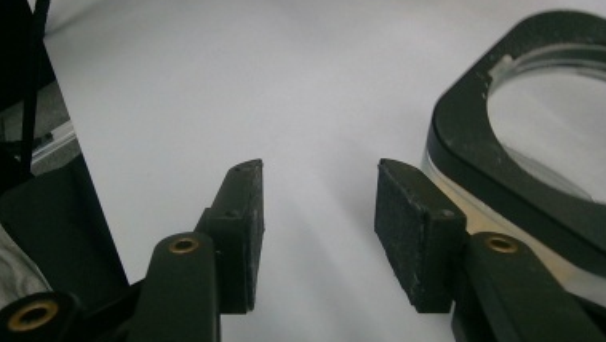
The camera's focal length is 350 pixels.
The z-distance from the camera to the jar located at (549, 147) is 18.3 centimeters.
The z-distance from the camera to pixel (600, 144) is 17.8 centimeters.
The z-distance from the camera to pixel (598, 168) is 17.3 centimeters.
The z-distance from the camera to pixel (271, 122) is 22.7 centimeters.
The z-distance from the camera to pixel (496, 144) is 10.1 centimeters.
